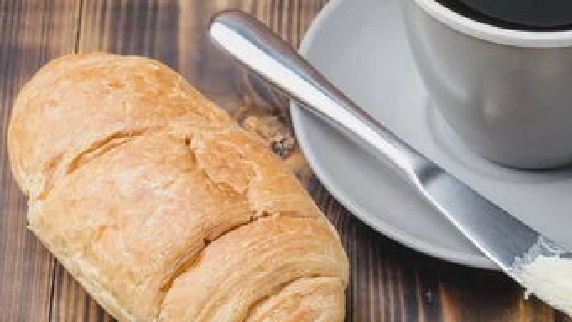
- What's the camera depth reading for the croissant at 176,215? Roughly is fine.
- About 52 centimetres
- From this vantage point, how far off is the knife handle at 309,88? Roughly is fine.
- About 57 centimetres
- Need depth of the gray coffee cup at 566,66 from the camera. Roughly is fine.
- About 52 centimetres
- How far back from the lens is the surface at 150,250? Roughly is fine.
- About 52 centimetres
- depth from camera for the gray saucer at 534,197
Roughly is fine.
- About 56 centimetres
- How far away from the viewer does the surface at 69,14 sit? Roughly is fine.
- About 63 centimetres
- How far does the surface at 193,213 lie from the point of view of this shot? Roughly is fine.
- About 52 centimetres
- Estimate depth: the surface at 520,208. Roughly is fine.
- About 56 centimetres
